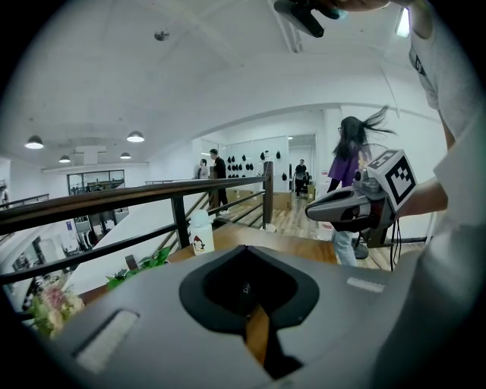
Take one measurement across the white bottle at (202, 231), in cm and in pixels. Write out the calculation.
Physical size ~ 8.5 cm
Edge pixels: (189, 233), (212, 230)
Apparent size = sqrt((212 - 189)**2 + (233 - 230)**2) = 23 px
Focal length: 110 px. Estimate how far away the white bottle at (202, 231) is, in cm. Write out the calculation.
Distance from the camera = focal length * physical size / apparent size = 110 * 8.5 / 23 = 40.7 cm
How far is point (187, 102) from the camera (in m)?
2.478
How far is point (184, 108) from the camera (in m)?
2.534
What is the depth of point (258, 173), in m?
3.979
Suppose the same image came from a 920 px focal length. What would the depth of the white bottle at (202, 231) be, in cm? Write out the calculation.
Distance from the camera = focal length * physical size / apparent size = 920 * 8.5 / 23 = 340.0 cm
